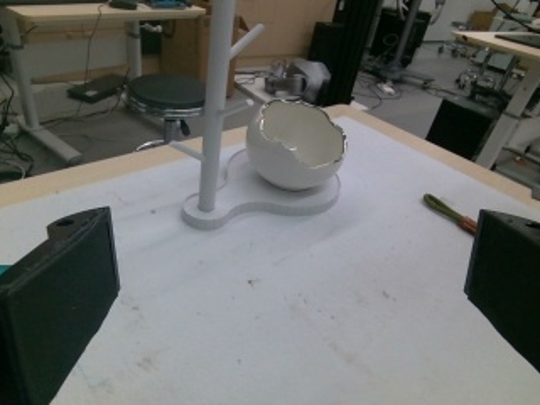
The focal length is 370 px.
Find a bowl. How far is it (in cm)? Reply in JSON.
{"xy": [292, 161], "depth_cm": 44.7}
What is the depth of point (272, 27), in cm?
307.4
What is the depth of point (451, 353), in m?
0.342
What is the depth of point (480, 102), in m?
3.161
